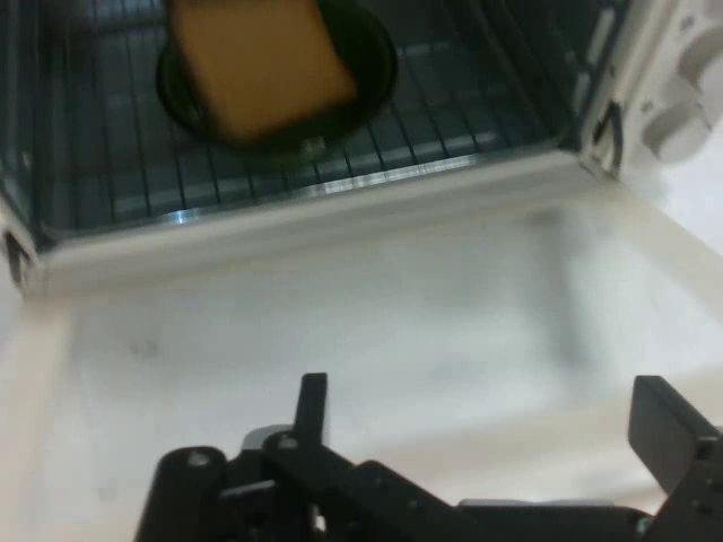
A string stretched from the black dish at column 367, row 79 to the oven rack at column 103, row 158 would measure 207 millimeters.
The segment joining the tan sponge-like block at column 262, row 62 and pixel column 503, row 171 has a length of 186 millimeters.
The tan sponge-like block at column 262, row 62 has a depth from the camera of 467 millimeters.
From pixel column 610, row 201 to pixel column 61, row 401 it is 416 millimeters.
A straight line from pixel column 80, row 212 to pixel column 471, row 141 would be 291 millimeters long.
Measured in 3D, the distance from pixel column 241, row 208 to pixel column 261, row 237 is 25 millimeters.
